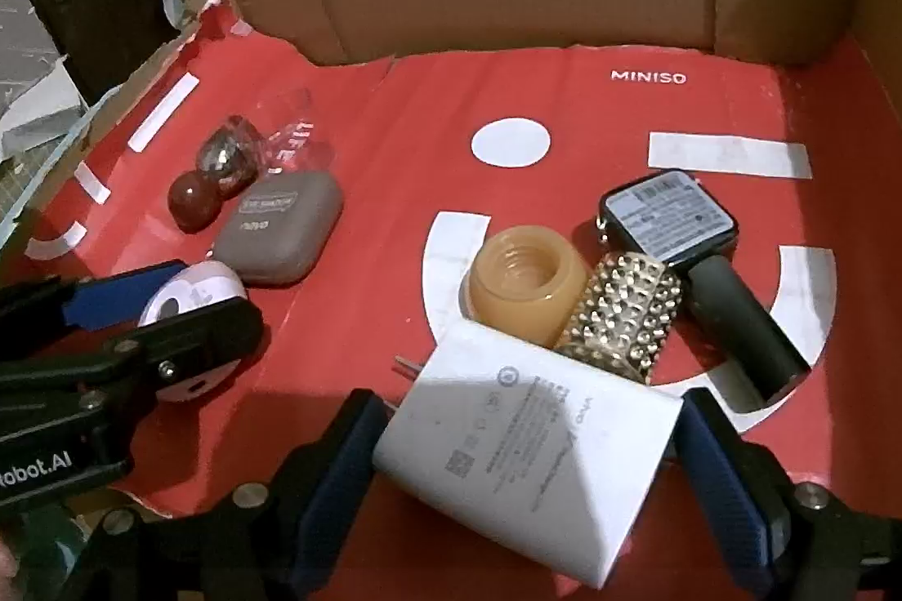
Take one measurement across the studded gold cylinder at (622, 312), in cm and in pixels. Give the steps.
Actual span ≈ 2.3 cm
Endpoints: (583, 295), (667, 332)
Apparent span = sqrt((667 - 583)^2 + (332 - 295)^2) = 92 px
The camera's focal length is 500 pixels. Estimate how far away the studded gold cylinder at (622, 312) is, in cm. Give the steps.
Depth = focal length * actual span / apparent span = 500 * 2.3 / 92 = 12.5 cm
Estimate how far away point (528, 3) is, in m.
0.22
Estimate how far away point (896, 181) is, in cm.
13.4
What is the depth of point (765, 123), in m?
0.19
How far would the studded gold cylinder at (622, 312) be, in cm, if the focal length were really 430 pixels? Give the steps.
Depth = focal length * actual span / apparent span = 430 * 2.3 / 92 = 10.7 cm
